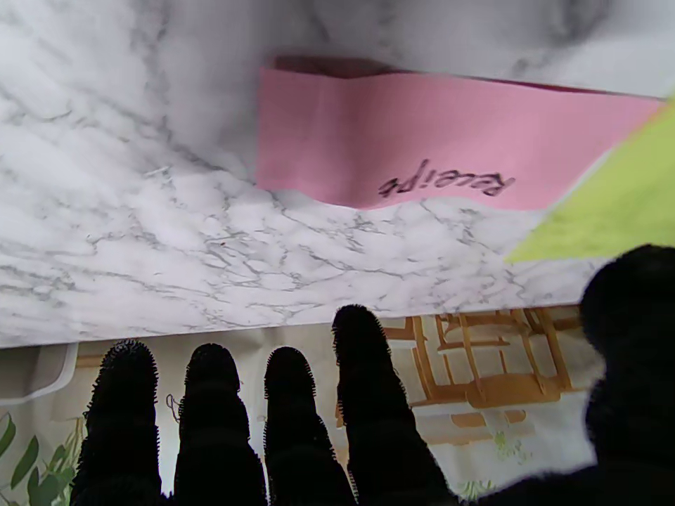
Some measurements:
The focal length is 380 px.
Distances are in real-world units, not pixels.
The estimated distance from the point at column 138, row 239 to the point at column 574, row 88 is 0.23 meters.
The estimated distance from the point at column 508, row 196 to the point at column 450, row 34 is 0.13 meters.
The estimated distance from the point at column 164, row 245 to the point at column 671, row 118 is 0.26 meters.
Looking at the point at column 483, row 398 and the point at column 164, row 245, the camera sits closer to the point at column 164, row 245.
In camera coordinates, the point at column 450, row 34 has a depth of 0.12 meters.
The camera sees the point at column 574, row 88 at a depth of 0.15 meters.
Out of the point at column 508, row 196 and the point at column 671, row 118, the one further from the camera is the point at column 508, row 196.
